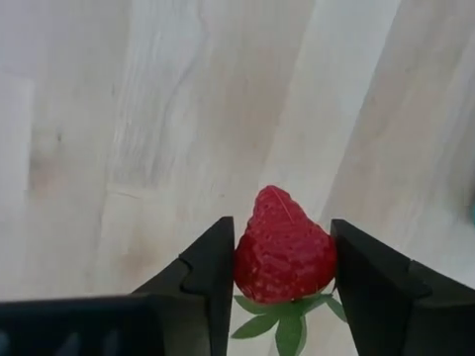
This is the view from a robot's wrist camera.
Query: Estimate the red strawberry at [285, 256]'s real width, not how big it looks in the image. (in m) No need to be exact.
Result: 0.03
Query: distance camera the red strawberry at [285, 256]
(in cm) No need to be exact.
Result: 8
